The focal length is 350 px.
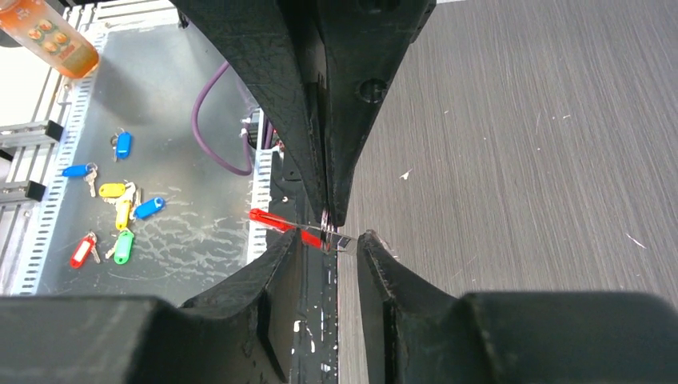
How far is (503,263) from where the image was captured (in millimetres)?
439

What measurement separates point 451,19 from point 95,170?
2.141ft

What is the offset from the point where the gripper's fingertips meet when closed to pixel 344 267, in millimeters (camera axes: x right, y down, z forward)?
(16, 78, 318)

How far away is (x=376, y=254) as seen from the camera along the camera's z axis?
4.35 inches

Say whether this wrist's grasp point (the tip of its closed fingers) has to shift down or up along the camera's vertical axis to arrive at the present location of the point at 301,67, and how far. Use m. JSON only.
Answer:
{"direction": "up", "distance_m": 0.052}

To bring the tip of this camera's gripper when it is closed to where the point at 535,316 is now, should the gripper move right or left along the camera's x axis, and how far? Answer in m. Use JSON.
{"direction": "right", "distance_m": 0.023}

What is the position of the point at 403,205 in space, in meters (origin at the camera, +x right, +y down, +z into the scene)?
(0.096, 0.012, 0.484)

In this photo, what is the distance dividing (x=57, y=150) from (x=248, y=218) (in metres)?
0.397

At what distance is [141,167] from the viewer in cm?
56.9

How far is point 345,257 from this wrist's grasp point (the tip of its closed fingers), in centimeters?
32.9

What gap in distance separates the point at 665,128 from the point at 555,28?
0.216 meters

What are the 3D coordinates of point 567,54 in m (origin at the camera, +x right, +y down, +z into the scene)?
(0.357, -0.219, 0.526)

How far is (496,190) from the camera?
18.57 inches

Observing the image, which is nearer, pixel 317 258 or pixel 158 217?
pixel 317 258

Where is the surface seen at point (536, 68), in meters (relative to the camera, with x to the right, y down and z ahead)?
(0.309, -0.196, 0.525)

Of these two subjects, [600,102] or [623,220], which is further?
[600,102]

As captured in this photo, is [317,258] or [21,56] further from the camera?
[21,56]

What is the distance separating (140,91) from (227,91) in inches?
6.76

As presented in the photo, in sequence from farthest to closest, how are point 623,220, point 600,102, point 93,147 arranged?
1. point 93,147
2. point 600,102
3. point 623,220

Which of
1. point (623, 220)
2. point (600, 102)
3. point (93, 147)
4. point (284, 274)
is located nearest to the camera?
point (284, 274)

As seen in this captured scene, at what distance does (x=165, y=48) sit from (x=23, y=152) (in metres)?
0.318

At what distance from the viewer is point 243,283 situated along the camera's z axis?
8.8cm

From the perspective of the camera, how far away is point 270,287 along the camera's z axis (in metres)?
0.087

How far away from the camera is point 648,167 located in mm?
451

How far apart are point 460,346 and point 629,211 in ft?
1.773

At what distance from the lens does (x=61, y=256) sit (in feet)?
1.754

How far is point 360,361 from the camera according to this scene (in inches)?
16.75
